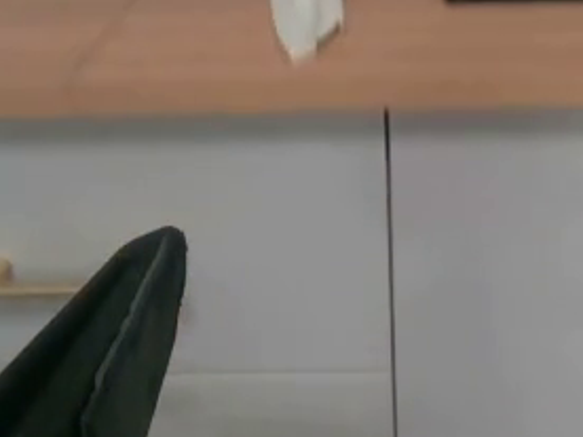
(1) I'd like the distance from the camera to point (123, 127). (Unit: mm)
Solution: 376 mm.
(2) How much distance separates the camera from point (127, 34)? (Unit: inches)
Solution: 15.0 in.
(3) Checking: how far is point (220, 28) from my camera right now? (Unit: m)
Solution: 0.377 m.
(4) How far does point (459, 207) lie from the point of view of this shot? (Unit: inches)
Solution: 15.2 in.
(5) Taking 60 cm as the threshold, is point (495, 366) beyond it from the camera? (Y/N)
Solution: N.
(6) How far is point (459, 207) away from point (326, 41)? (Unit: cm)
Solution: 11.7 cm.
